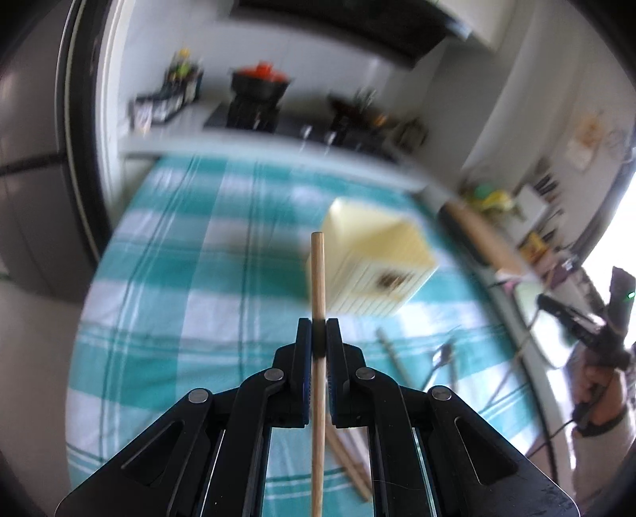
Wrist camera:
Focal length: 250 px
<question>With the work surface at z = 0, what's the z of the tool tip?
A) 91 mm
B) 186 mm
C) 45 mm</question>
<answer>B) 186 mm</answer>
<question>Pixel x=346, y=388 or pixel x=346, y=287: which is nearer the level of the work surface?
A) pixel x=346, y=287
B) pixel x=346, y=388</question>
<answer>A) pixel x=346, y=287</answer>
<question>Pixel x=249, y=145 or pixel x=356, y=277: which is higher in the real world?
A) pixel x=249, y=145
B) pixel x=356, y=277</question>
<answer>B) pixel x=356, y=277</answer>
